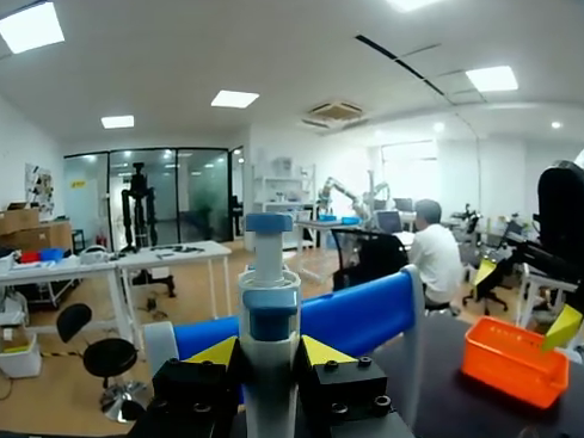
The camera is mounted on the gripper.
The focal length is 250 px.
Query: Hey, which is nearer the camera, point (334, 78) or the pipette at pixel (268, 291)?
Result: The pipette at pixel (268, 291).
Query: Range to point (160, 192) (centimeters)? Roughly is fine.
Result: About 503 cm.
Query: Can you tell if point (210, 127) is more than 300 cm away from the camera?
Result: Yes.
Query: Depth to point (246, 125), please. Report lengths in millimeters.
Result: About 4885 mm.
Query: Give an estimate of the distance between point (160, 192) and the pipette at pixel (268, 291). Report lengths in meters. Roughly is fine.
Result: About 5.74 m.
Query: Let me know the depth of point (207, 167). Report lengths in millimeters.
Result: About 5534 mm.
